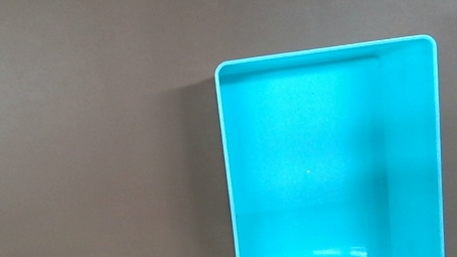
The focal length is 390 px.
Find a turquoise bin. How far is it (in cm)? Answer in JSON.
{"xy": [329, 129], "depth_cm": 53.6}
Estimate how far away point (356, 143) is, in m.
0.537
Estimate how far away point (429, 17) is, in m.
0.515
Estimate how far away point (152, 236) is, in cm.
56.3
